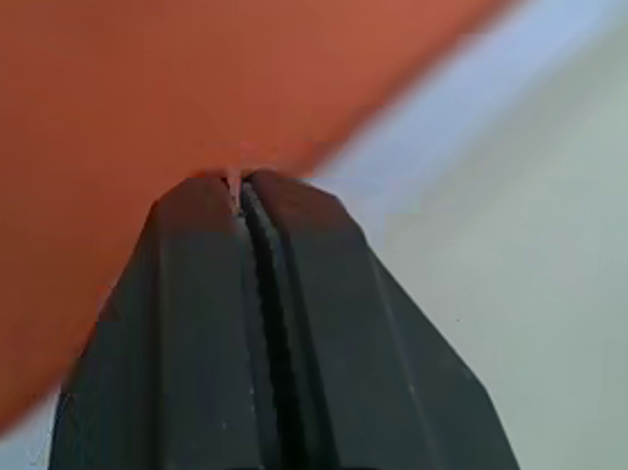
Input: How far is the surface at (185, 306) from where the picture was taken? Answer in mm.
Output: 69 millimetres.
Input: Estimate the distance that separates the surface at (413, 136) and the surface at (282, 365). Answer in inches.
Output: 2.7 inches.
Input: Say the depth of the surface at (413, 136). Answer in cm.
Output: 13.0 centimetres.
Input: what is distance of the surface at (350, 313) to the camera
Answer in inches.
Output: 2.8 inches.
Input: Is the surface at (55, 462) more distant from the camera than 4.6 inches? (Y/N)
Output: N.
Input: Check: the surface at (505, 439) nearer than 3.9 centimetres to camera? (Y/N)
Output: N.
